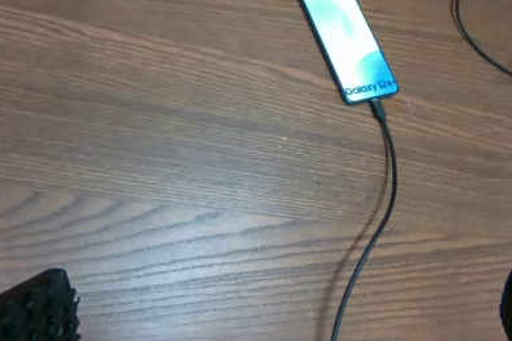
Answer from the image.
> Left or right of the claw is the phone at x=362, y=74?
right
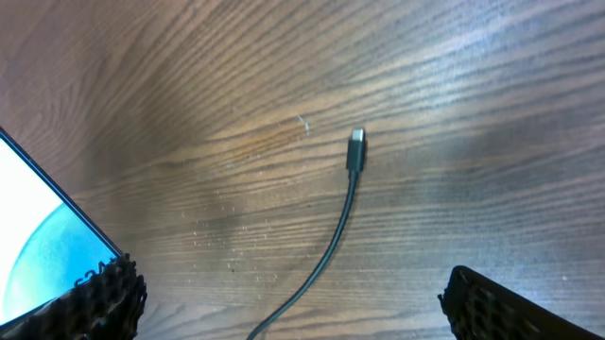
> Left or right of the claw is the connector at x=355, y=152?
right
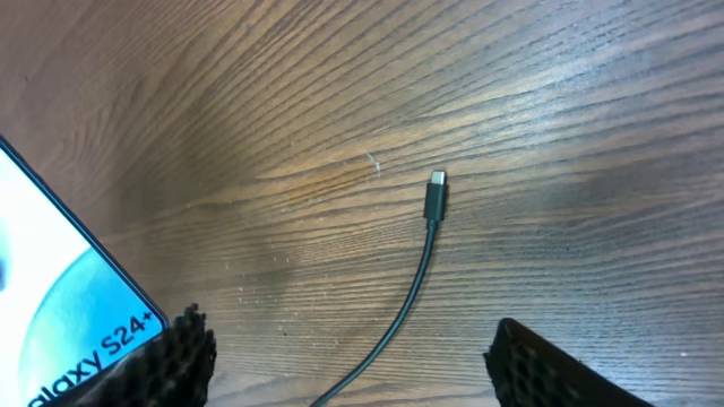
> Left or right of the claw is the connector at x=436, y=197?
right
